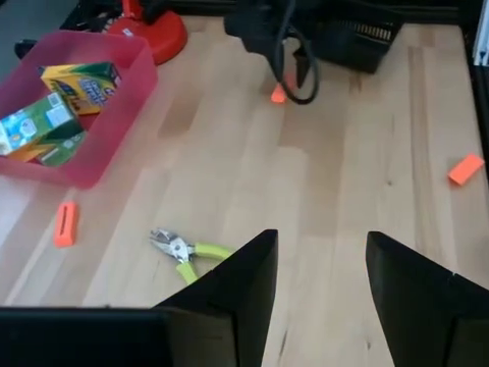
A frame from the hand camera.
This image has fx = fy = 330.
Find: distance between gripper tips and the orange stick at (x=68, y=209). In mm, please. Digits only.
443
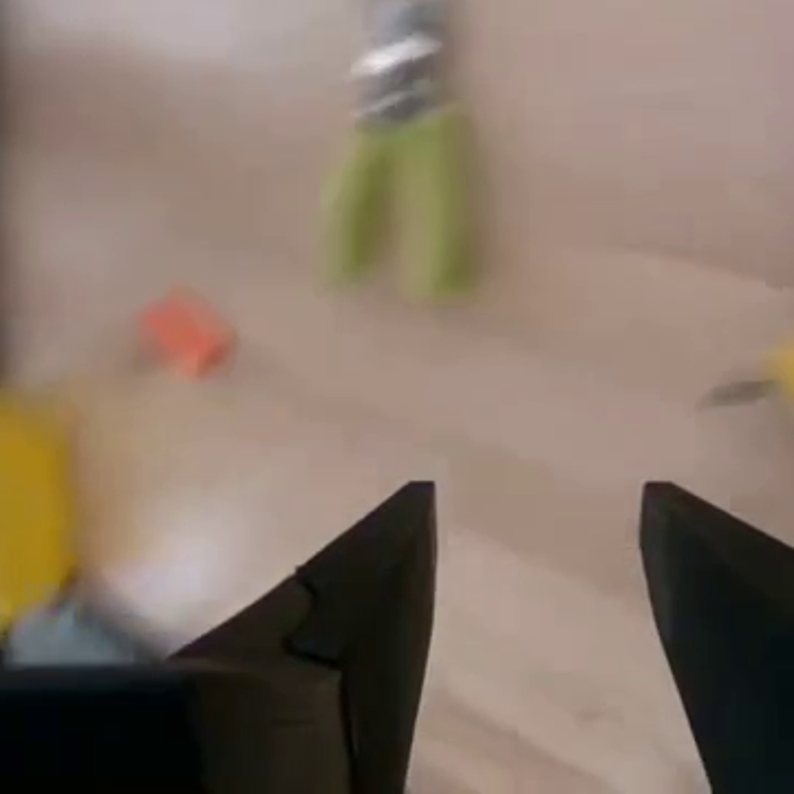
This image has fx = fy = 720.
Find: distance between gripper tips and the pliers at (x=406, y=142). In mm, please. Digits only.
238
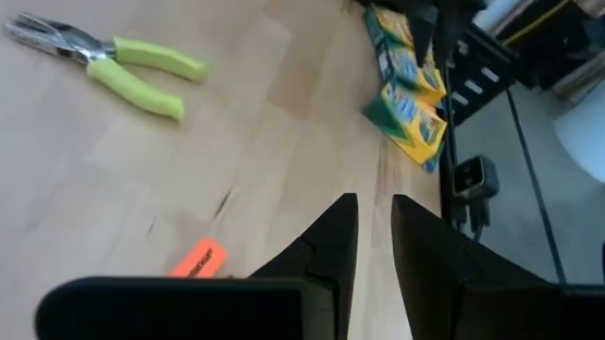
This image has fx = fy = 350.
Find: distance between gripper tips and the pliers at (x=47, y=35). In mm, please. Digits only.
291
